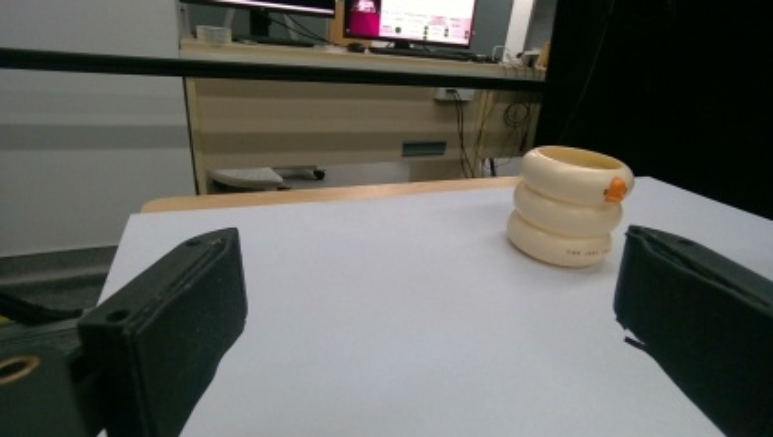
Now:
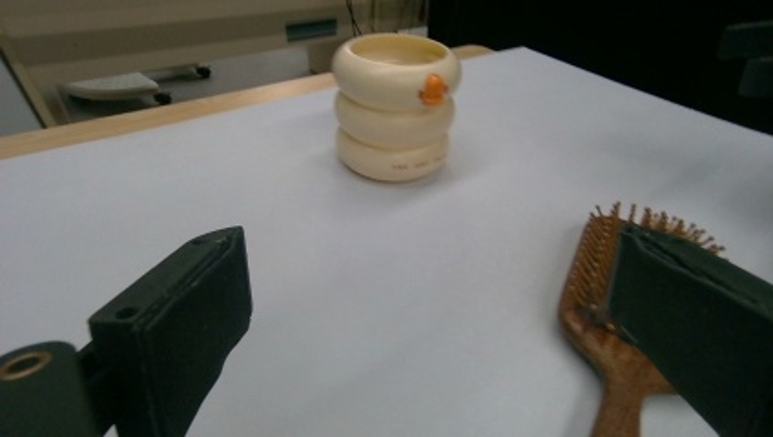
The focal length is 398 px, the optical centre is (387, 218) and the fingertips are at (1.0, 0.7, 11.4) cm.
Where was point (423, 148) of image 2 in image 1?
[596, 239]
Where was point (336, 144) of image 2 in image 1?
[508, 229]
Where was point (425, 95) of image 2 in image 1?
[609, 193]
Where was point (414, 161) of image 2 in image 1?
[587, 249]
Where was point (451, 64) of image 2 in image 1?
[628, 173]
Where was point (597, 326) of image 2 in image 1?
out of view
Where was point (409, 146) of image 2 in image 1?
[583, 235]
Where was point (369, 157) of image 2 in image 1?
[544, 241]
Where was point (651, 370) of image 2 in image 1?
out of view
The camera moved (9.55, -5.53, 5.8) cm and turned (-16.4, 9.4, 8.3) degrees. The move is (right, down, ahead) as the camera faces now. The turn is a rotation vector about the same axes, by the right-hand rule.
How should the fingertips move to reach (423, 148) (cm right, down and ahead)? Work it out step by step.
Match in image 1: (596, 239)
Lens distortion: small
Without the rotation = (596, 239) rotated by (16.4, -9.4, -8.3) degrees = (517, 101)
Parallax in x = 517 - 423 = 94 px
Pixels from centre = 517 - 387 = 130 px
Depth = (focal length × move right - pixels from centre × move ahead) / parallax = (398 × 9.55 - 130 × 5.8) / 94 = (3800.9 - 754) / 94 = 3046.9 / 94 = 32.4 cm
Right of the camera = (x - centre x) × depth / focal length = (423 - 387) × 32.4 / 398 = 2.9 cm
Down from the camera = (y - centre y) × depth / focal length = (148 - 218) × 32.4 / 398 = -5.7 cm
Offset = (right, down, depth) - fingertips = (2.9, -5.7, 32.4) - (1.0, 0.7, 11.4) = (1.9, -6.4, 21.0) cm
If I closed now, would that point be between the fingertips? no
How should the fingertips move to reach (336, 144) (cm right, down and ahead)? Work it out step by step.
Match in image 1: (508, 229)
Lens distortion: small
Without the rotation = (508, 229) rotated by (16.4, -9.4, -8.3) degrees = (435, 101)
Parallax in x = 435 - 336 = 99 px
Pixels from centre = 435 - 387 = 48 px
Depth = (focal length × move right - pixels from centre × move ahead) / parallax = (398 × 9.55 - 48 × 5.8) / 99 = (3800.9 - 278.4) / 99 = 3522.5 / 99 = 35.6 cm
Right of the camera = (x - centre x) × depth / focal length = (336 - 387) × 35.6 / 398 = -4.6 cm
Down from the camera = (y - centre y) × depth / focal length = (144 - 218) × 35.6 / 398 = -6.6 cm
Offset = (right, down, depth) - fingertips = (-4.6, -6.6, 35.6) - (1.0, 0.7, 11.4) = (-5.6, -7.3, 24.2) cm
If I closed now, would that point be between the fingertips? no
